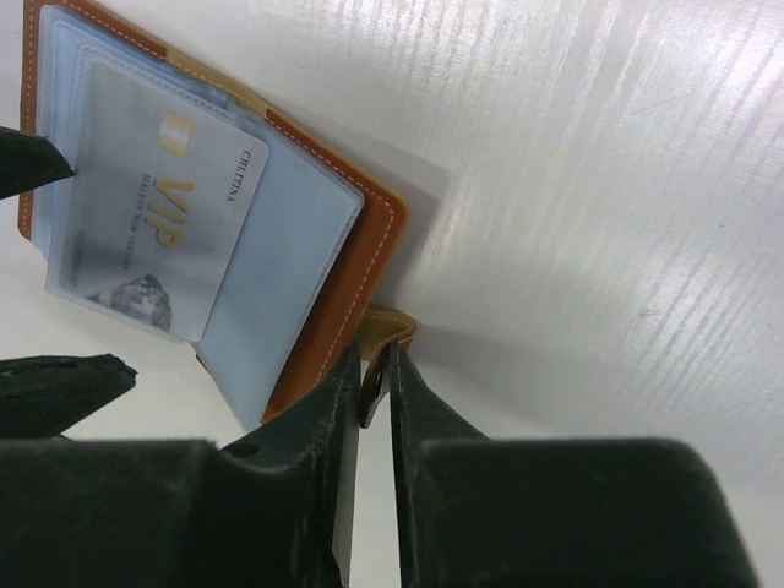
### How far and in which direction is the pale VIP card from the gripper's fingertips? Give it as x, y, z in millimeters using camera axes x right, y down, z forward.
(-64, -56, -2)

